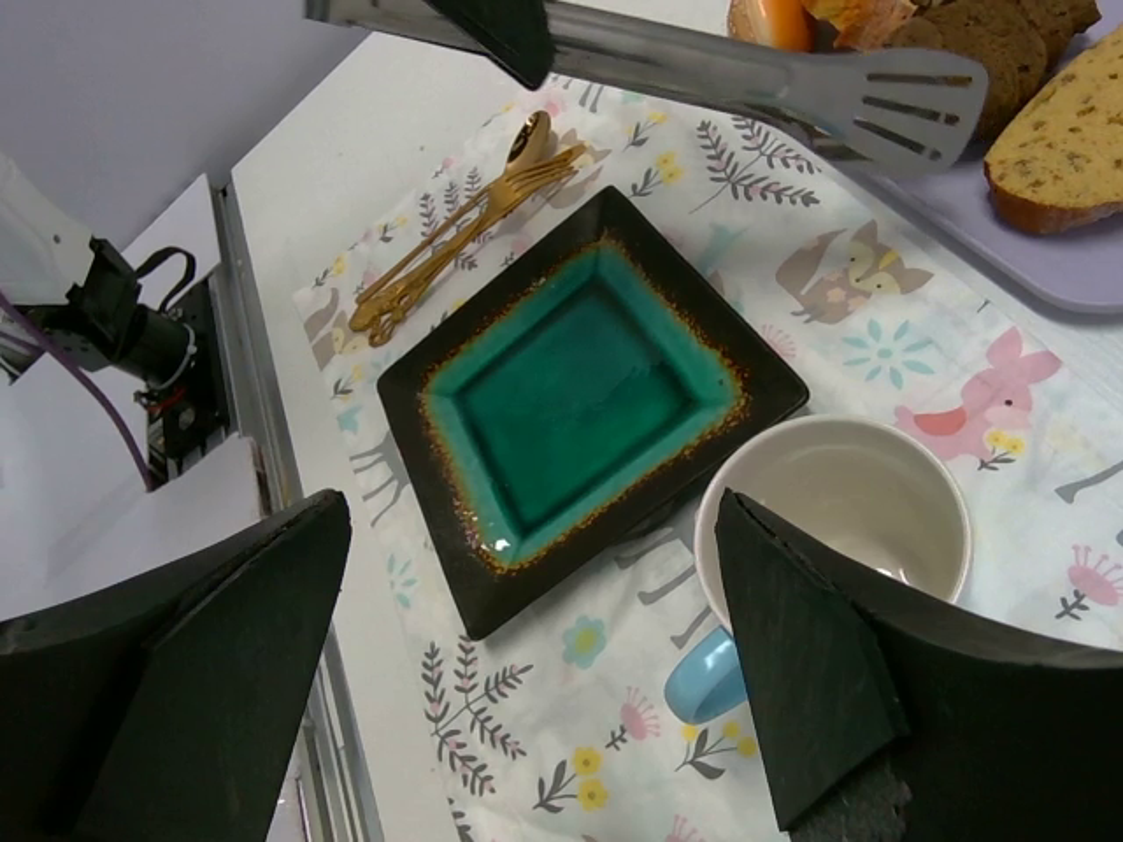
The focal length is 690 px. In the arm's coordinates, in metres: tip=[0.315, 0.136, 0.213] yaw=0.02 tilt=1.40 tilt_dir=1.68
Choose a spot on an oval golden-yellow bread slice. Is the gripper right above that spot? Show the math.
Oval golden-yellow bread slice: at (1055, 165)
Going straight down, the gripper lands at: (754, 656)
Offset right in the picture ≈ 0.164 m
Offset up in the picture ≈ 0.189 m
Picture right, in the arm's axes = (cos(yaw), sin(yaw)) = (cos(0.02), sin(0.02)) = (1.000, 0.020)
Picture up, in the arm's axes = (-sin(yaw), cos(yaw)) = (-0.020, 1.000)
Move = offset right * picture right + offset up * picture up = 0.164 * (1.000, 0.020) + 0.189 * (-0.020, 1.000) = (0.160, 0.192) m
Goal = tip + move = (0.315, 0.136) + (0.160, 0.192) = (0.475, 0.328) m
Length of the move = sqrt(0.160^2 + 0.192^2) = 0.250 m
Lined up (within 0.02 m)? 0.250 >= 0.02, so no
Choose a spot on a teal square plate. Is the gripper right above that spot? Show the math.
Teal square plate: at (593, 385)
Going straight down, the gripper lands at: (754, 656)
Offset right in the picture ≈ -0.071 m
Offset up in the picture ≈ 0.154 m
Picture right, in the arm's axes = (cos(yaw), sin(yaw)) = (cos(0.02), sin(0.02)) = (1.000, 0.020)
Picture up, in the arm's axes = (-sin(yaw), cos(yaw)) = (-0.020, 1.000)
Move = offset right * picture right + offset up * picture up = -0.071 * (1.000, 0.020) + 0.154 * (-0.020, 1.000) = (-0.074, 0.153) m
Goal = tip + move = (0.315, 0.136) + (-0.074, 0.153) = (0.241, 0.289) m
Length of the move = sqrt((-0.074)^2 + 0.153^2) = 0.170 m
Lined up (within 0.02 m)? 0.170 >= 0.02, so no
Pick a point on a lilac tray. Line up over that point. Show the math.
Lilac tray: at (1074, 271)
Going straight down, the gripper lands at: (754, 656)
Offset right in the picture ≈ 0.162 m
Offset up in the picture ≈ 0.148 m
Picture right, in the arm's axes = (cos(yaw), sin(yaw)) = (cos(0.02), sin(0.02)) = (1.000, 0.020)
Picture up, in the arm's axes = (-sin(yaw), cos(yaw)) = (-0.020, 1.000)
Move = offset right * picture right + offset up * picture up = 0.162 * (1.000, 0.020) + 0.148 * (-0.020, 1.000) = (0.159, 0.151) m
Goal = tip + move = (0.315, 0.136) + (0.159, 0.151) = (0.474, 0.287) m
Length of the move = sqrt(0.159^2 + 0.151^2) = 0.219 m
Lined up already (within 0.02 m)? 0.219 >= 0.02, so no
